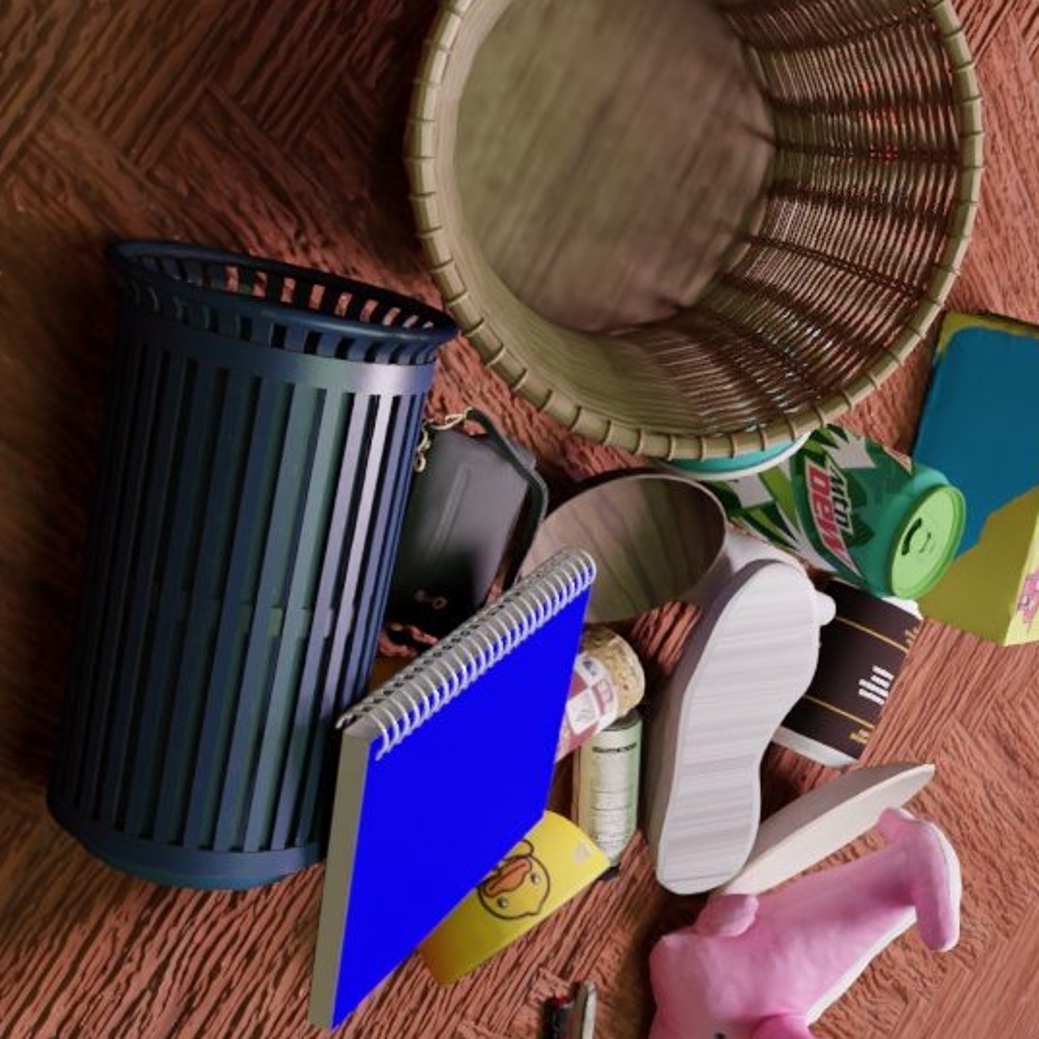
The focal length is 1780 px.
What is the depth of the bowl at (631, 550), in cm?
99.6
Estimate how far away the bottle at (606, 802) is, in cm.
109.9
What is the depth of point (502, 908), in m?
0.969
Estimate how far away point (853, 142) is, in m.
1.028
